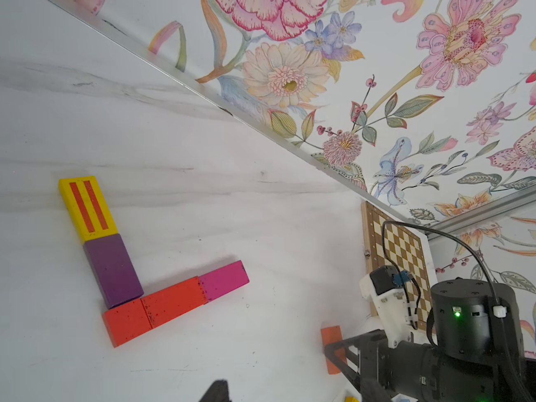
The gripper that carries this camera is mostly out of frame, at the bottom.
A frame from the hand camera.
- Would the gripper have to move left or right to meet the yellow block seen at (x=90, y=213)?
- Should be left.
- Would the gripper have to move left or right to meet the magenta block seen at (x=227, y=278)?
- Should be left.
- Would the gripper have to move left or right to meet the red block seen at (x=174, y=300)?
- Should be left.
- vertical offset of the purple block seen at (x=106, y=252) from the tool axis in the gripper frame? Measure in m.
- The up/down offset of the purple block seen at (x=106, y=252) from the tool axis, in the tool frame, is 0.034 m down.
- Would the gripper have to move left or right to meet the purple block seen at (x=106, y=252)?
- Should be left.
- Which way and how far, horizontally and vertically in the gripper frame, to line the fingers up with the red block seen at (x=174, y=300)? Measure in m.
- In gripper coordinates, pointing the fingers straight at the red block seen at (x=174, y=300) calls for a shift of 0.121 m left and 0.087 m down.
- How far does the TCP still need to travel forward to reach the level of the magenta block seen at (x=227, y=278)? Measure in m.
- The magenta block seen at (x=227, y=278) is 0.207 m ahead.
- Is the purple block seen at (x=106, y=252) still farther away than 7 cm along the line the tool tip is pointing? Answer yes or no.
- yes
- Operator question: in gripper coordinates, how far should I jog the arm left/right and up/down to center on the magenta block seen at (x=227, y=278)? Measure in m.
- To line the gripper up with the magenta block seen at (x=227, y=278) in its own frame, it should move 0.080 m left and 0.095 m down.
